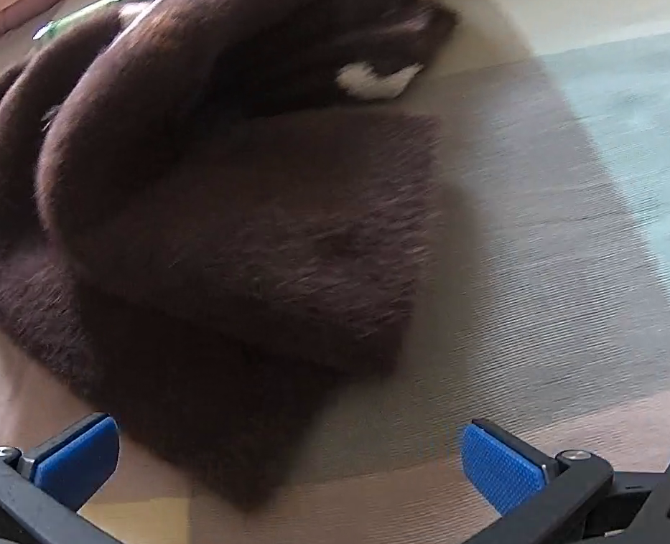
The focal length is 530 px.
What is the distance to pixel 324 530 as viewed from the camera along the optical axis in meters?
0.199

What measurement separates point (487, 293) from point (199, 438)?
147 mm

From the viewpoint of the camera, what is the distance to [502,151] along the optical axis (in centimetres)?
28.8

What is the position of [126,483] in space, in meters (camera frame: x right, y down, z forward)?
(-0.101, 0.103, 0.232)

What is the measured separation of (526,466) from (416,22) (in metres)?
0.312

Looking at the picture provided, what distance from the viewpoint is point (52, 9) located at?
78.6cm

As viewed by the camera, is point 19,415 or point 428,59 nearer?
point 19,415

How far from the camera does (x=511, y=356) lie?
22.0cm

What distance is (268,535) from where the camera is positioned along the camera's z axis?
0.203 metres

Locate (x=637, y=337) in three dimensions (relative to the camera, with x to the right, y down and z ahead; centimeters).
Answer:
(13.4, 2.7, 20.7)

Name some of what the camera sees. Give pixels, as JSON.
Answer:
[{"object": "dark brown fuzzy garment", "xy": [210, 205]}]

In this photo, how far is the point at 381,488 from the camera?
0.666ft

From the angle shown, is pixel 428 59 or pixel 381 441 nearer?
pixel 381 441

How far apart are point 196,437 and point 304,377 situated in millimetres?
55

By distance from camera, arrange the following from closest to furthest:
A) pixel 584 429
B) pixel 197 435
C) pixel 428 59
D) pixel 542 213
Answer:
pixel 584 429 → pixel 197 435 → pixel 542 213 → pixel 428 59

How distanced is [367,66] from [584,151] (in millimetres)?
142

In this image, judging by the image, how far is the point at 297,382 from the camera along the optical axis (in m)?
0.233

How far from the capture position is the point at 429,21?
34.4 centimetres
